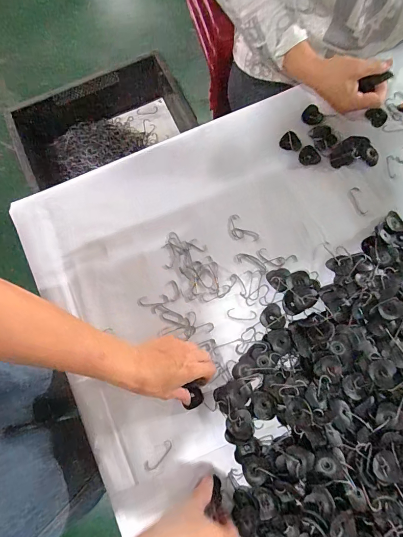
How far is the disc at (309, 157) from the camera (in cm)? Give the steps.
Edge pixels: (298, 157), (321, 157)
Real size ≈ 3.8 cm
Size in pixels = 321 − 298 = 23 px
Focal length ≈ 340 px
Depth = focal length × real size / size in pixels = 340 × 3.8 / 23 = 56.2 cm
